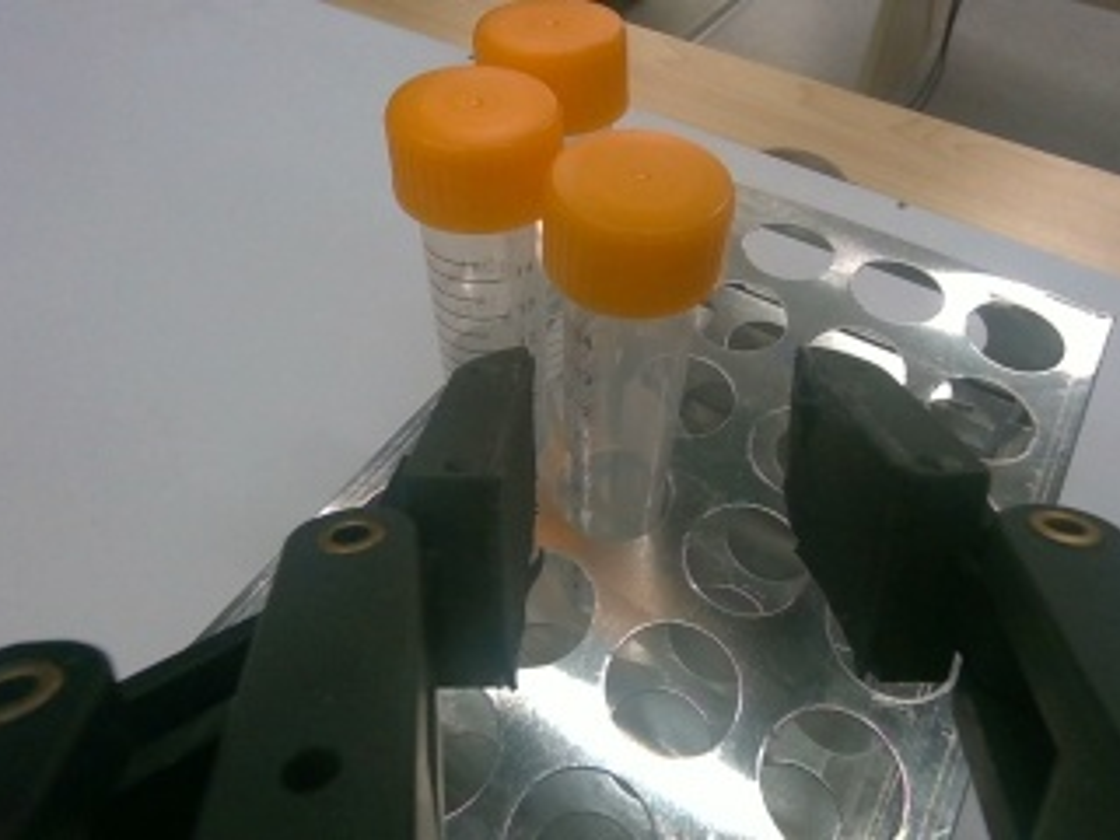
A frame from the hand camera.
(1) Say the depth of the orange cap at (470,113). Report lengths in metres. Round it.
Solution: Depth: 0.09 m.
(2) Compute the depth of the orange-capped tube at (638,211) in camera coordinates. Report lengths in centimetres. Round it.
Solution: The orange-capped tube at (638,211) sits about 8 cm away.
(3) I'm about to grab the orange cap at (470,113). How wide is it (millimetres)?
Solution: My estimate is 19 mm.
